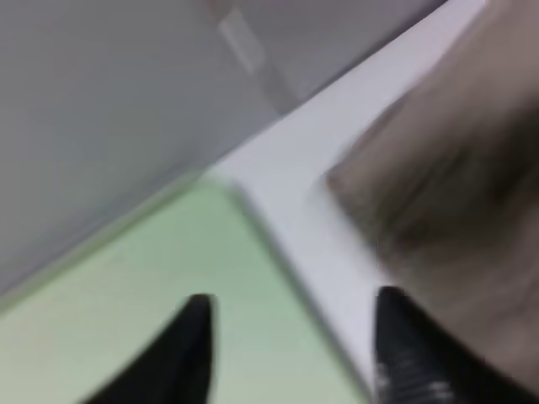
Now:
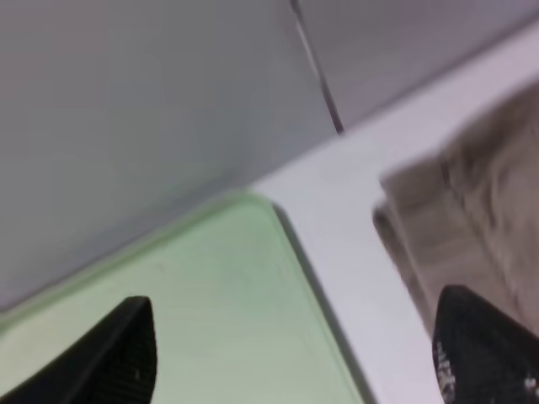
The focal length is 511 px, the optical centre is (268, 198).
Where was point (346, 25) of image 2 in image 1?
out of view
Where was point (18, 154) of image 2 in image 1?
out of view
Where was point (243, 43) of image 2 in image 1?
out of view
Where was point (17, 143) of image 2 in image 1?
out of view
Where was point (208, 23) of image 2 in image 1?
out of view
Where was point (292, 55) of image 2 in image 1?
out of view
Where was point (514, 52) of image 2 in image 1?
out of view
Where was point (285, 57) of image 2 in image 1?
out of view
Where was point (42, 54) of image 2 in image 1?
out of view
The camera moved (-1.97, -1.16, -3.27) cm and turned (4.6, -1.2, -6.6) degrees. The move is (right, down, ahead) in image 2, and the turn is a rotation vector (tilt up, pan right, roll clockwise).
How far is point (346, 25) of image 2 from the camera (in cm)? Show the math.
In image 1: out of view, so can't triangulate
Estimated depth ≈ 35.9 cm
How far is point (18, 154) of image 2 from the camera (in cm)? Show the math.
In image 1: out of view, so can't triangulate
Estimated depth ≈ 32.3 cm
